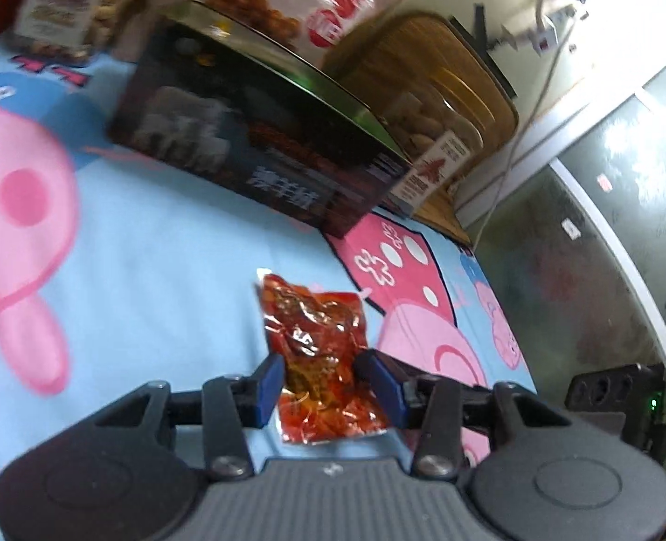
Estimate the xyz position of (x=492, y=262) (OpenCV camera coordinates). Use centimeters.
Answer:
(31.7, -1.8, 64.2)

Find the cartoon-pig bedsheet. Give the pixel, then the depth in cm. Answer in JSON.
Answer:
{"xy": [146, 250], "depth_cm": 14.9}

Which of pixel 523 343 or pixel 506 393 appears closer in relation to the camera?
pixel 506 393

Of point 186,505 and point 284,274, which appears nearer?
point 186,505

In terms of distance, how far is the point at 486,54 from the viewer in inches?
16.66

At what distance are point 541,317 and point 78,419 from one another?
0.673 metres

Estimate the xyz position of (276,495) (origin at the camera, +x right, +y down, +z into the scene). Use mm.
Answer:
(-10, 39, 51)

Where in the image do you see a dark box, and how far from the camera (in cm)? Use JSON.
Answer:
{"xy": [249, 147], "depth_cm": 20.2}

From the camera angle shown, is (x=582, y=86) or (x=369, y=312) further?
(x=582, y=86)

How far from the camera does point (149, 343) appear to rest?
4.92 inches

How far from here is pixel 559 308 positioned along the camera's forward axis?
537 mm

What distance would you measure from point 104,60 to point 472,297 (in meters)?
0.498

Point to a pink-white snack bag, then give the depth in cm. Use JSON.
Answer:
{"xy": [287, 3], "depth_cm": 24.6}

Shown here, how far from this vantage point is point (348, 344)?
0.595ft

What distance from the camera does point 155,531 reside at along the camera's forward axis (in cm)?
3.8

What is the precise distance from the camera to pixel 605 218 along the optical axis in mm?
484

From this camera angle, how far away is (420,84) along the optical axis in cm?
35.4

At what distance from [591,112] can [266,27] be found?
0.630 meters

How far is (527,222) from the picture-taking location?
1.965 feet

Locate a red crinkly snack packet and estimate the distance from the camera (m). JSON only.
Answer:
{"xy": [309, 314], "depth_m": 0.180}

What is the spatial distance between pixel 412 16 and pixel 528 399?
45.6 cm
